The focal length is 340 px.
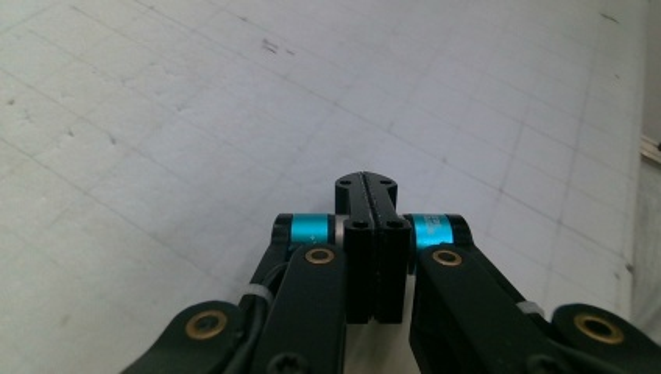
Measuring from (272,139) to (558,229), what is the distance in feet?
0.360

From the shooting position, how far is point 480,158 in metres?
0.133

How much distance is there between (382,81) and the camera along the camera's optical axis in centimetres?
14.6

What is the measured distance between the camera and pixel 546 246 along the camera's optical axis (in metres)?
0.118

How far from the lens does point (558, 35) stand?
181 millimetres

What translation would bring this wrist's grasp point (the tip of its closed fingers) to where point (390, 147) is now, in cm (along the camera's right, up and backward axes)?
(1.3, 2.3, -1.7)

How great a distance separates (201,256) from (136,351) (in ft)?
0.094

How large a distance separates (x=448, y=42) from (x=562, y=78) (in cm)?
5.8

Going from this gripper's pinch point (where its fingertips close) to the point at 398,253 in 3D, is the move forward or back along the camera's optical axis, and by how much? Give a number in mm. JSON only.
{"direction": "back", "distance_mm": 39}

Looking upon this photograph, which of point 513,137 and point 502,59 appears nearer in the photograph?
point 513,137

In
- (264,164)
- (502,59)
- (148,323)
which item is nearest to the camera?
(148,323)

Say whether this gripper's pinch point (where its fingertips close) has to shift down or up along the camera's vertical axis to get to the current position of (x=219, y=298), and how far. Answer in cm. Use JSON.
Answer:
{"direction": "down", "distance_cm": 2.4}

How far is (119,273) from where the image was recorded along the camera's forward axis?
9.6cm

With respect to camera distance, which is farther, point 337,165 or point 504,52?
point 504,52

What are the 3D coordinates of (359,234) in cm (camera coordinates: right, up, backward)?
(0.6, -1.0, -7.4)

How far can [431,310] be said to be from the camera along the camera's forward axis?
6.3 centimetres

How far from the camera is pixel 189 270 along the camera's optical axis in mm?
99

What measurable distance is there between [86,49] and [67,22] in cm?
1.8

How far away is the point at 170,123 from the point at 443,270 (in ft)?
0.347

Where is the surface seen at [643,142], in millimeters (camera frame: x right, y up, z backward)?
(156, 22, -168)

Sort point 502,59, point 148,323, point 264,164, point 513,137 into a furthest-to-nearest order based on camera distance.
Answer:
point 502,59
point 513,137
point 264,164
point 148,323

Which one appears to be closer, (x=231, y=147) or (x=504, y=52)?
(x=231, y=147)

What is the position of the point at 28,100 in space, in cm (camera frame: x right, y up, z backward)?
(-10.7, 3.1, -11.9)

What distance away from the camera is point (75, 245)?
0.098m

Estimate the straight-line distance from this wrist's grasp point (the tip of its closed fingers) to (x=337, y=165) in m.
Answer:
0.019

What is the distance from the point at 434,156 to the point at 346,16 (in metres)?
0.085

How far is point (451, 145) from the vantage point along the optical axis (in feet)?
0.441
